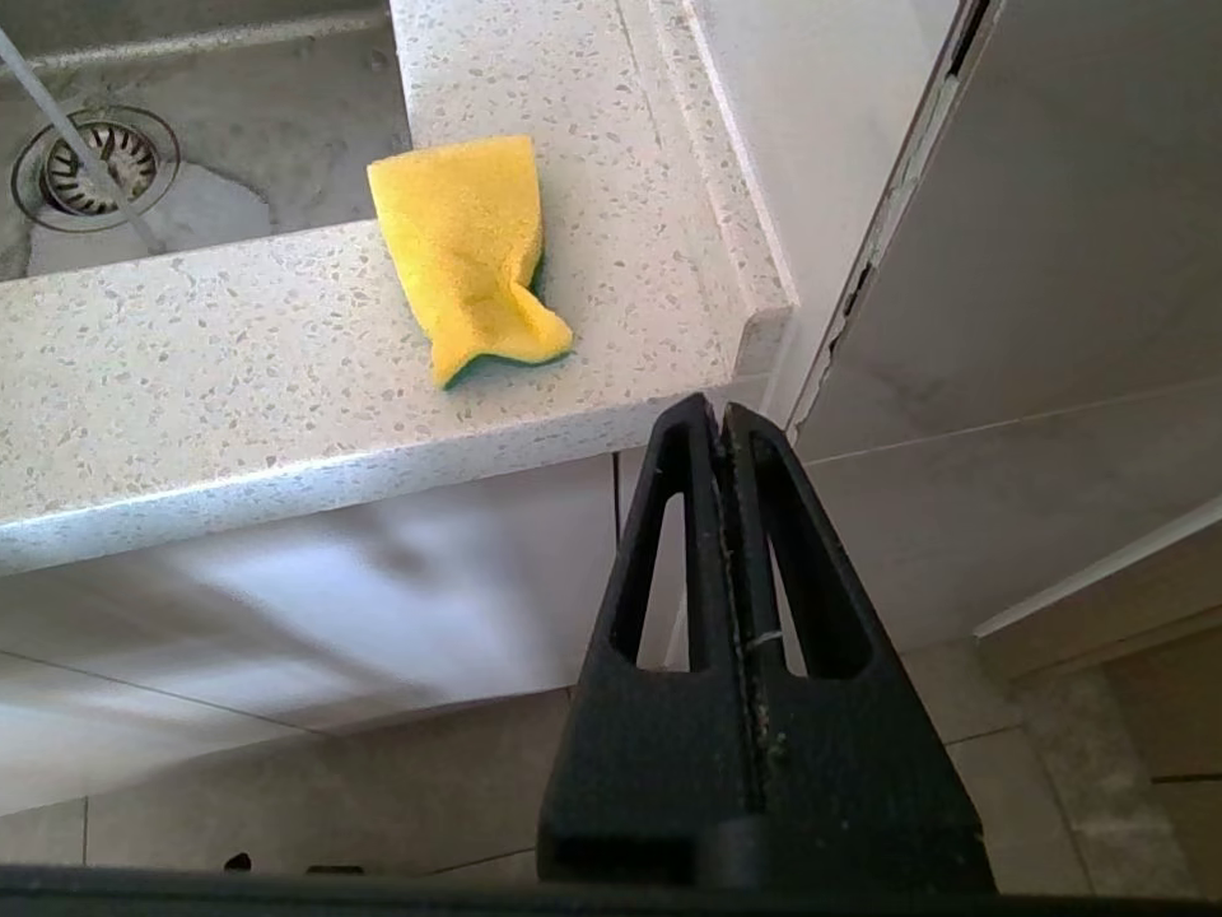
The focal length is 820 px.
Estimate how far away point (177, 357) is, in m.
0.272
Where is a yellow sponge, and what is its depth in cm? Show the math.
Position in the image: (458, 192)
Edge pixels: (399, 275), (541, 241)
Size in pixels = sqrt((541 - 399)^2 + (275 - 241)^2) = 146 px
Real size: about 4.9 cm
Depth = focal length * real size / size in pixels = 820 * 4.9 / 146 = 27.5 cm
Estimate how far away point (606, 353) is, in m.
0.271
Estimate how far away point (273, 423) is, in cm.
26.2
